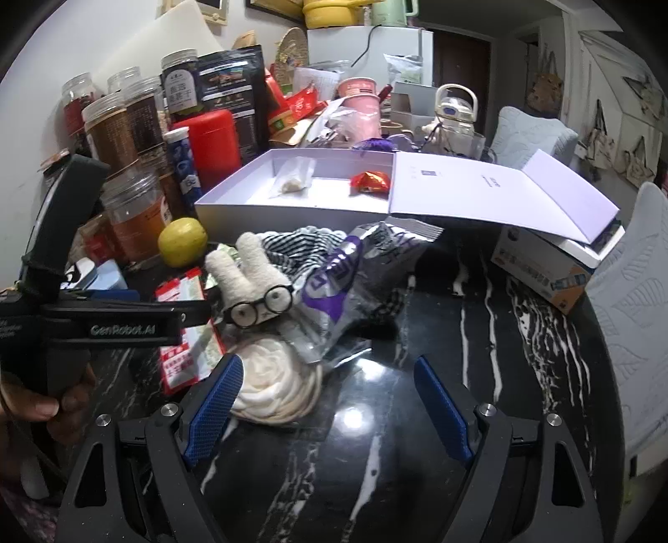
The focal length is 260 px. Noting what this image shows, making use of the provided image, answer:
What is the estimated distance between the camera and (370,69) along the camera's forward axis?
0.489m

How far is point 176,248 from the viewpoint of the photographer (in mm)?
238

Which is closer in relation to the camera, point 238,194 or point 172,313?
point 172,313

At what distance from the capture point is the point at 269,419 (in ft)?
0.458

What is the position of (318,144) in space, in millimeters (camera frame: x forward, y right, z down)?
(404, -18, -246)

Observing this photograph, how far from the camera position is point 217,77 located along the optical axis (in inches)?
12.04

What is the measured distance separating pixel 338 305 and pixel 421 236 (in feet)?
0.219

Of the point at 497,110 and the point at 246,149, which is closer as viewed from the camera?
the point at 246,149

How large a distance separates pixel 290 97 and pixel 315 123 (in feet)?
0.690

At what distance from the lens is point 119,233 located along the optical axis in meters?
0.234

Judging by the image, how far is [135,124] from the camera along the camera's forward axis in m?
0.207

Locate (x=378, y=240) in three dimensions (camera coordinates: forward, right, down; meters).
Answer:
(0.163, 0.032, -0.029)

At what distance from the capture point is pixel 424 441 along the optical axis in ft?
0.442

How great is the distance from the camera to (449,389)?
0.083 meters

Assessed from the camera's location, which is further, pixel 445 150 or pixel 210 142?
pixel 445 150

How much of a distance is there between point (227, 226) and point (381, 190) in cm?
22.1

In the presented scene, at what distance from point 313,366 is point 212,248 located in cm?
22.1

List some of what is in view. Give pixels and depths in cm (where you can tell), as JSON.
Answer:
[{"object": "open lid", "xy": [501, 192], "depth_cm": 23.4}, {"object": "bunny", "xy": [255, 288], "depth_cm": 16.9}, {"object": "black table", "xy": [459, 376]}, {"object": "cream coil", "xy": [276, 393], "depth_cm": 14.6}]
